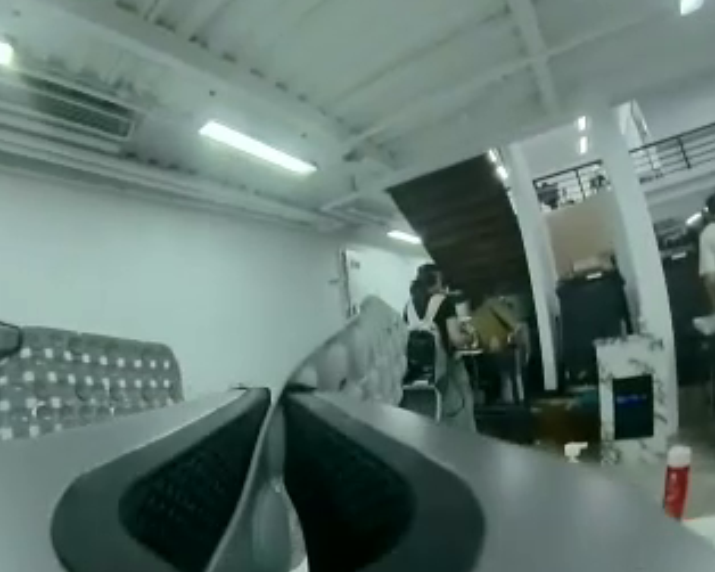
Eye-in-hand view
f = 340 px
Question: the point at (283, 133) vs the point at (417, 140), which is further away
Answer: Probably the point at (417, 140).

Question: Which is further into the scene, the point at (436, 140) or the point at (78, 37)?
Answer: That's the point at (436, 140).

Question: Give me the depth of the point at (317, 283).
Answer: About 15.7 feet.

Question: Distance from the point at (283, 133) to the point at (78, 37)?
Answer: Estimated: 6.0 feet.

